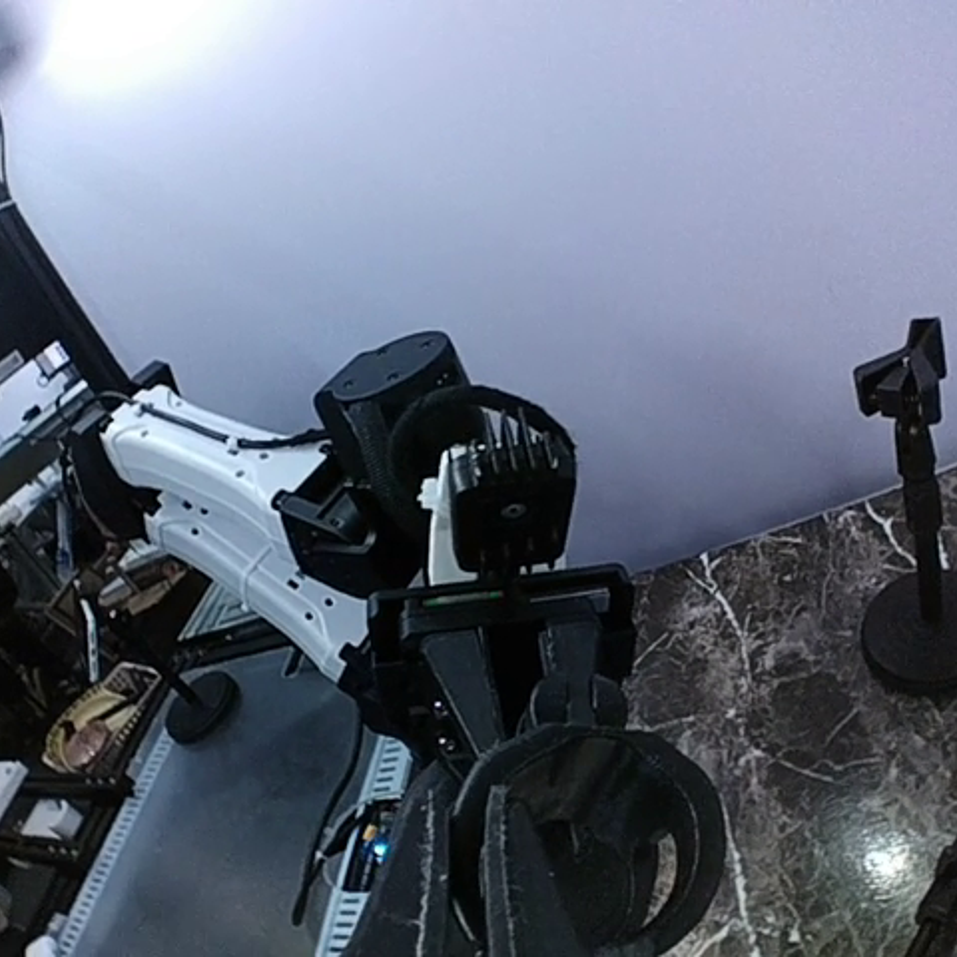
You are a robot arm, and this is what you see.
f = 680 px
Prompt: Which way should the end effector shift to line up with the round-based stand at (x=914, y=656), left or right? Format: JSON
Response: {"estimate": "right"}

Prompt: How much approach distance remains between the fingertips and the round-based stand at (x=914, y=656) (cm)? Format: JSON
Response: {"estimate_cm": 23.7}

